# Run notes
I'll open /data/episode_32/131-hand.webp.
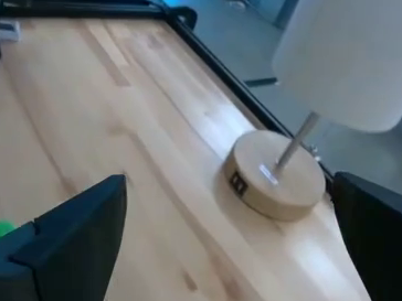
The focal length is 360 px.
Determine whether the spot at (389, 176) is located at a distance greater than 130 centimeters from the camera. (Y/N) Y
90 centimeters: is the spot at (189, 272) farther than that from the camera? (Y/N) N
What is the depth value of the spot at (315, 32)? 32.9 centimeters
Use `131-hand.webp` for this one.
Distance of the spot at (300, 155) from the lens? 53.0 centimeters
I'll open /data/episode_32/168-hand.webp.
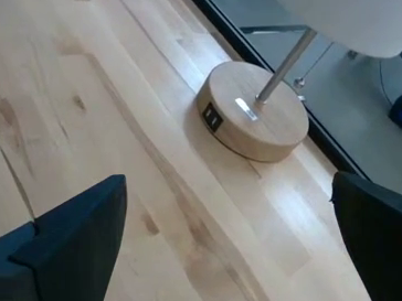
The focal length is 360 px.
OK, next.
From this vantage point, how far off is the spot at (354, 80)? 281.4 centimeters
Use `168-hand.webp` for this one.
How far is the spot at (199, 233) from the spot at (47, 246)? 27.3 centimeters
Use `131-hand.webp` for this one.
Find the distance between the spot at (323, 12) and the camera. 31.8 centimeters
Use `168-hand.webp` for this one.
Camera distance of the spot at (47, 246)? 6.5 centimeters
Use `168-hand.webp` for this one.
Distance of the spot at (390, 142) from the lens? 245.8 centimeters
